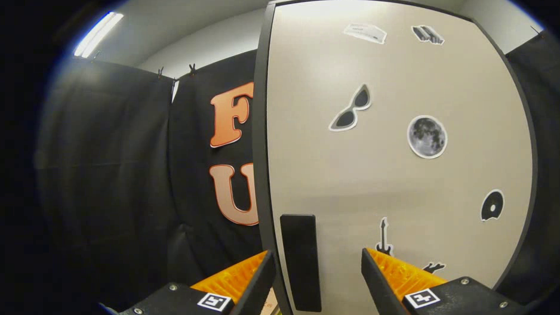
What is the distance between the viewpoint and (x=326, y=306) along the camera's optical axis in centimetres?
16.2

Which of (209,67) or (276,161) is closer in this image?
(276,161)

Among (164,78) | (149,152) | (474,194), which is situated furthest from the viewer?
(164,78)

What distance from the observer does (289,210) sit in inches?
7.12

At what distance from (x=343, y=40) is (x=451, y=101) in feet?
0.465

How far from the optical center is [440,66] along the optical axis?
0.139 m

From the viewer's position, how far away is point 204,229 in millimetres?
811

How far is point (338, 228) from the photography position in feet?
0.544

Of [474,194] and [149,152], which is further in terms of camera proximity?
[149,152]

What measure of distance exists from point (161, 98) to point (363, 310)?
1316mm

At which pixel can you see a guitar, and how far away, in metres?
(384,237), 0.151 metres

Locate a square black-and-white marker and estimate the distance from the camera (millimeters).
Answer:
[214, 301], 63 millimeters

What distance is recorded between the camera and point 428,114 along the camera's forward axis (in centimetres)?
14.5

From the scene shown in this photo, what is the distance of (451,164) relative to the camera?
0.134 meters

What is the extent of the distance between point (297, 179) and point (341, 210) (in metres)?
0.053

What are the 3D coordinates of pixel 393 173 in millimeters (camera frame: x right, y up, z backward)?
(101, -16, -154)

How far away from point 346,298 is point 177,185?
92.4cm

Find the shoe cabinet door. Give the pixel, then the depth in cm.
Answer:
(400,188), 15.1 cm

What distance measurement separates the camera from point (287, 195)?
7.19 inches

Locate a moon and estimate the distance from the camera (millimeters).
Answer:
(427, 136), 144 millimeters

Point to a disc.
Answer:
[492, 205]

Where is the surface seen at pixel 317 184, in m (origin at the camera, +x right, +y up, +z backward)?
(0.034, -0.028, -0.174)
